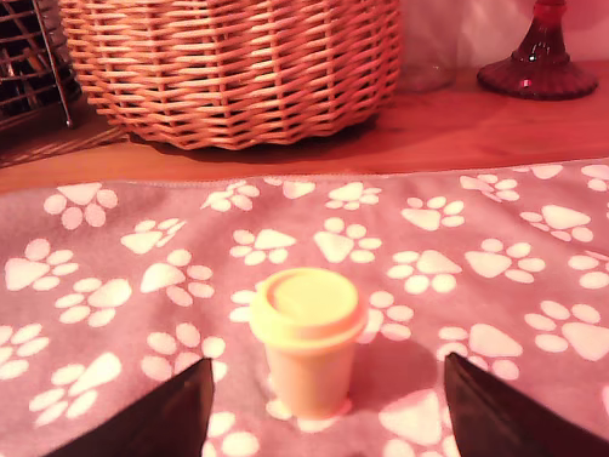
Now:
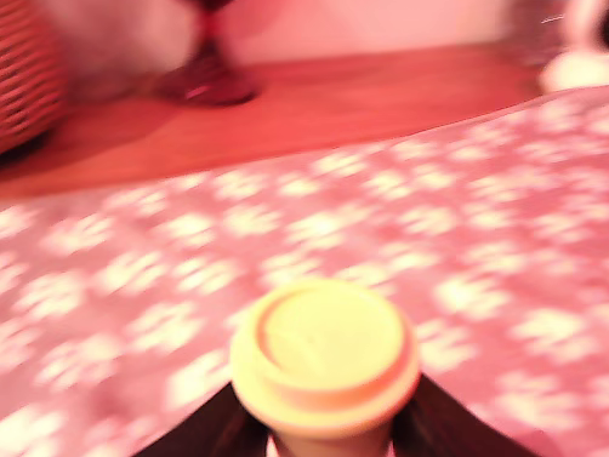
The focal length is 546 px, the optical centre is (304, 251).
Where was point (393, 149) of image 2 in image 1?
out of view
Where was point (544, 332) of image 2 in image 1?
out of view
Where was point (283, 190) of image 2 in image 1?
out of view
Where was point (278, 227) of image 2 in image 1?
out of view
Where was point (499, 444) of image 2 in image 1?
on the gripper
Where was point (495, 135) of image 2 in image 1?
out of view
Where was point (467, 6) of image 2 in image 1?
out of view
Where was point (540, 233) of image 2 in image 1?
out of view
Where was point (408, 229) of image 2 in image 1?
out of view
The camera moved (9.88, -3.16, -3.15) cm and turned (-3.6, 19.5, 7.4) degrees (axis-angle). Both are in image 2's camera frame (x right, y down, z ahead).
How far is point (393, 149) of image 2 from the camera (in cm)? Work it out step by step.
In image 1: out of view, so can't triangulate
Depth by eye ≈ 44.8 cm
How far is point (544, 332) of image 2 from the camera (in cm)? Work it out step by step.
In image 1: out of view, so can't triangulate
Depth by eye ≈ 28.3 cm
